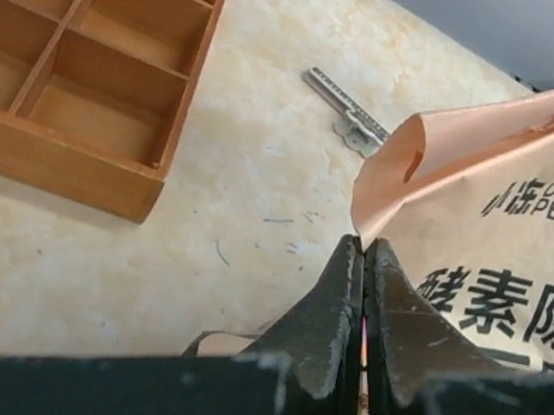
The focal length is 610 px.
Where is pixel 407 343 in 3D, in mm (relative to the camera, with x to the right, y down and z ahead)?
(18, 19, 83)

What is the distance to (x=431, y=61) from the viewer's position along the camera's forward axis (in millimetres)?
662

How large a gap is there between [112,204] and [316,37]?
0.960 ft

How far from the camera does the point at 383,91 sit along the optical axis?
592 millimetres

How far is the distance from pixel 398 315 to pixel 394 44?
597 mm

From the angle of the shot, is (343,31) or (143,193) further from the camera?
(343,31)

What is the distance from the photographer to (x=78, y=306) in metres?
0.359

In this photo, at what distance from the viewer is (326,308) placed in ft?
0.329

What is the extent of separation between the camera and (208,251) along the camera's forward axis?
413 mm

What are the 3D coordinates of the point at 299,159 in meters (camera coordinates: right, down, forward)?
(0.020, -0.039, 0.494)

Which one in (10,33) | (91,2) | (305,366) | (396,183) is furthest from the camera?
(91,2)

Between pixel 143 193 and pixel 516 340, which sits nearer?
pixel 516 340

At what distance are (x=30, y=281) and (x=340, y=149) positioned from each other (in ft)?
0.867

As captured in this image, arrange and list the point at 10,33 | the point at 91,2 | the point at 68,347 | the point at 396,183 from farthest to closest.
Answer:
the point at 91,2 > the point at 10,33 > the point at 68,347 > the point at 396,183

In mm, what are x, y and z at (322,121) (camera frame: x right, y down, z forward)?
(41, -75, 530)

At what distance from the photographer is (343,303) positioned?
101 mm

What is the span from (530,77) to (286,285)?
1.896ft

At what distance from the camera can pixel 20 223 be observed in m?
0.372

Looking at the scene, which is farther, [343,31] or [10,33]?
[343,31]

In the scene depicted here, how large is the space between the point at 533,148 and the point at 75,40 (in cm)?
32.2

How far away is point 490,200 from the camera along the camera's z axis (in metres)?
0.167

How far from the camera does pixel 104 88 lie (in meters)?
0.432

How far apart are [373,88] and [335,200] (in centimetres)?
15.8
